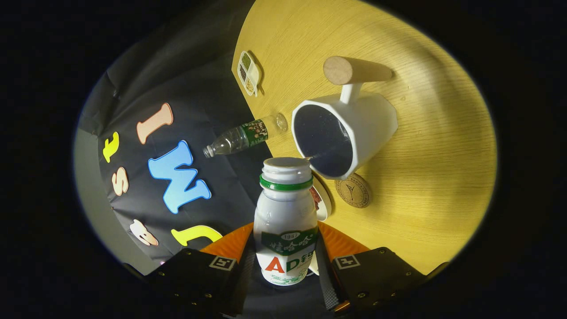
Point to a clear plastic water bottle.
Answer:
(244,135)

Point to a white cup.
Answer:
[350,133]

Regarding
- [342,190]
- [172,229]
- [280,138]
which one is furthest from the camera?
[172,229]

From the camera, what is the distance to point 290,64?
0.220 metres

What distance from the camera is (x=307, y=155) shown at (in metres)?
0.159

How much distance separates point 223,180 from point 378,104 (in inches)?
27.06

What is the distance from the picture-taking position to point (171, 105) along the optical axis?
56.8 cm

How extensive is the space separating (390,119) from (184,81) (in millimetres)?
1044

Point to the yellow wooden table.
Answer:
[425,177]

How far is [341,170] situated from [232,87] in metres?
0.833

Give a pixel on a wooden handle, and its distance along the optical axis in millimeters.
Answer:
[354, 69], 60 millimeters

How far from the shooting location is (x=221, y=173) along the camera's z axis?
2.135ft

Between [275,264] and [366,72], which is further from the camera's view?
[275,264]

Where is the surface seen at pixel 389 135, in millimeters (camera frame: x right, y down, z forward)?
(115, -38, 132)

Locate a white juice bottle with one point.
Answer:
(285,208)

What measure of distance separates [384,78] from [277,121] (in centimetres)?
29.7

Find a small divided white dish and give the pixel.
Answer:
(249, 73)

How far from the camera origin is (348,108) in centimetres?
9.8

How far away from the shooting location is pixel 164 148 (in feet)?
1.861

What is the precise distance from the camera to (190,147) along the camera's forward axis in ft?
2.007

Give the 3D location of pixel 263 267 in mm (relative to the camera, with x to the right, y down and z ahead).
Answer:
(-26, 126, 116)

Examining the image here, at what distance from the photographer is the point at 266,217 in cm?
10.0

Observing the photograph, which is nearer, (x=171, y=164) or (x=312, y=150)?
(x=312, y=150)
